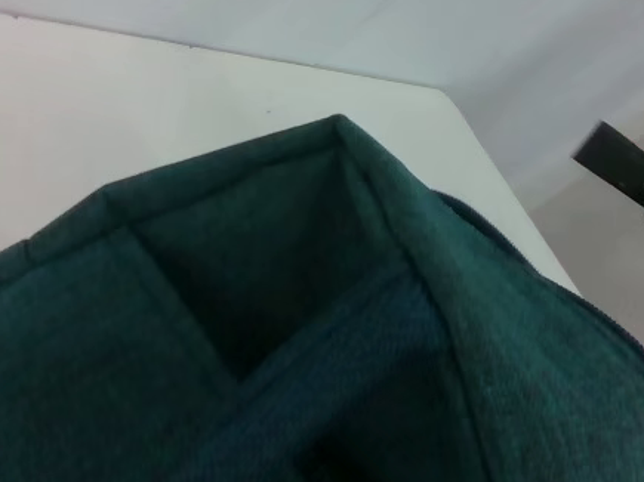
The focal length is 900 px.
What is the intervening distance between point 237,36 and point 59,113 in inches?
5.93

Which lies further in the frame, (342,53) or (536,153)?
(536,153)

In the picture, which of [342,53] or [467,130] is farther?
[467,130]

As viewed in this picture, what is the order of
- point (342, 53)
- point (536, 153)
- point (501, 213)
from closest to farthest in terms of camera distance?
point (342, 53), point (501, 213), point (536, 153)

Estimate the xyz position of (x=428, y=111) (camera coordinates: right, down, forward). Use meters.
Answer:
(0.095, -0.116, 0.803)

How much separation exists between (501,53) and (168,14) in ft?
1.21

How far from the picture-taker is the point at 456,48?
709 millimetres

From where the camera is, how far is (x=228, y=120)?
533 millimetres

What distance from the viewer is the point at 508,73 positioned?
816 mm

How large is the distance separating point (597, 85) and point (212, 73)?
56.8 centimetres

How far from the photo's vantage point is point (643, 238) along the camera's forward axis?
131.3 cm

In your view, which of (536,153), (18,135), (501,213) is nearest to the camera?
(18,135)

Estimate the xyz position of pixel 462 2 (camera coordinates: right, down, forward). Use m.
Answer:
(0.100, -0.170, 0.636)

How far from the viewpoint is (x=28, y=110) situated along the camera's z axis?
40.8 cm

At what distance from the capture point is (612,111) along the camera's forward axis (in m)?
1.11

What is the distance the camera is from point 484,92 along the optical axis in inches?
32.79

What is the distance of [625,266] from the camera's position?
4.349ft

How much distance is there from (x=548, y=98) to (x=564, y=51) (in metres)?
0.11

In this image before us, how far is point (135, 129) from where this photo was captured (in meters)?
0.46

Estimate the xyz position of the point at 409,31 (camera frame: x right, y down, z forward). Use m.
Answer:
(0.063, -0.151, 0.643)

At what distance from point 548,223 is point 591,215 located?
0.217 ft

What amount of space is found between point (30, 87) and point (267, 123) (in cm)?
18.1
